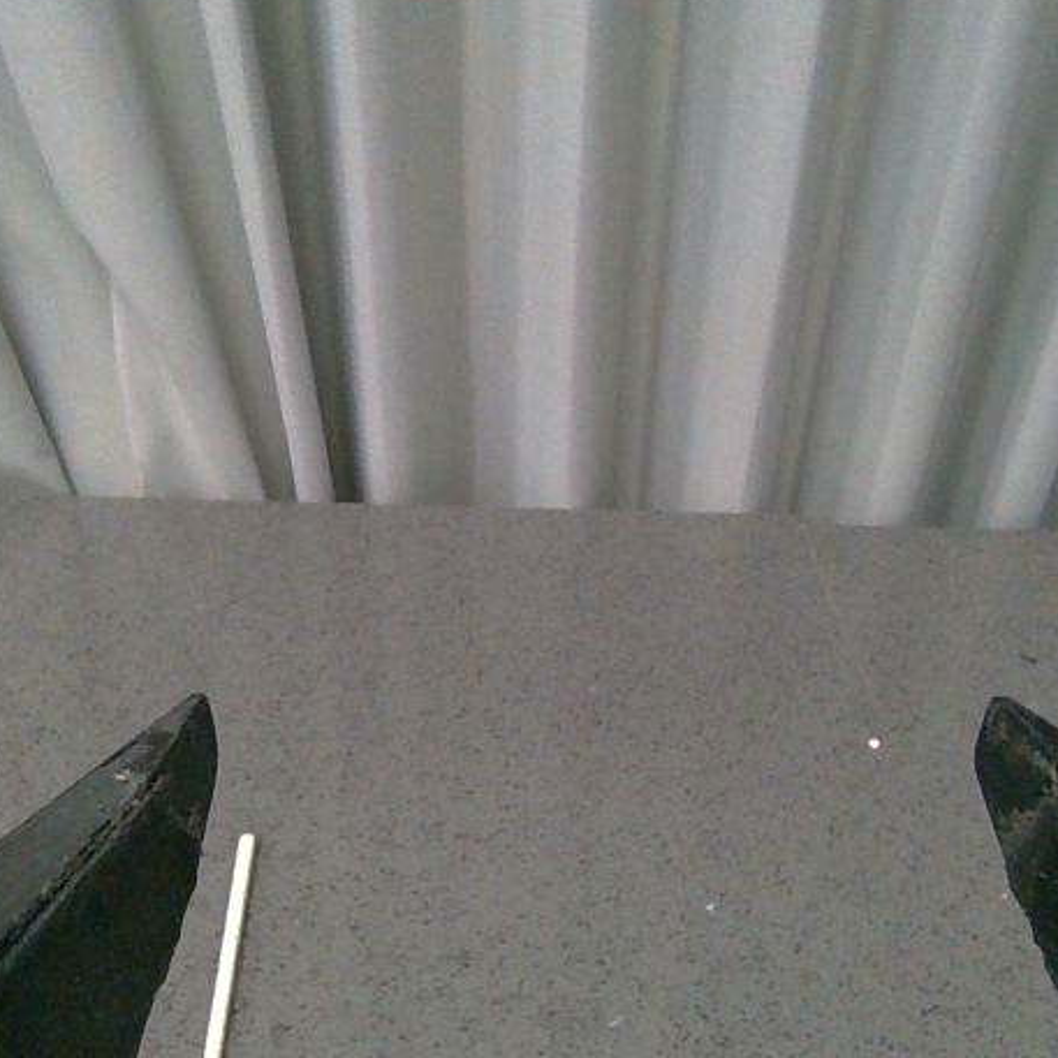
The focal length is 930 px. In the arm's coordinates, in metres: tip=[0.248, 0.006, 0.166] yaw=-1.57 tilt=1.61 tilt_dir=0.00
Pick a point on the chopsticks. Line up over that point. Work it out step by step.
Chopsticks: at (232, 968)
Where the gripper would land: below the image
Gap right in the image ≈ -0.127 m
Gap up in the image ≈ 0.167 m
Image right, in the arm's axes = (cos(yaw), sin(yaw)) = (cos(-1.57), sin(-1.57)) = (0.001, -1.000)
Image up, in the arm's axes = (-sin(yaw), cos(yaw)) = (1.000, 0.001)
Move = gap right * image right + gap up * image up = -0.127 * (0.001, -1.000) + 0.167 * (1.000, 0.001) = (0.167, 0.127) m
New position = tip + move = (0.248, 0.006) + (0.167, 0.127) = (0.415, 0.133) m
Distance to move = sqrt(0.167^2 + 0.127^2) = 0.210 m
Lined up to begin with (within 0.02 m)? 0.210 >= 0.02, so no
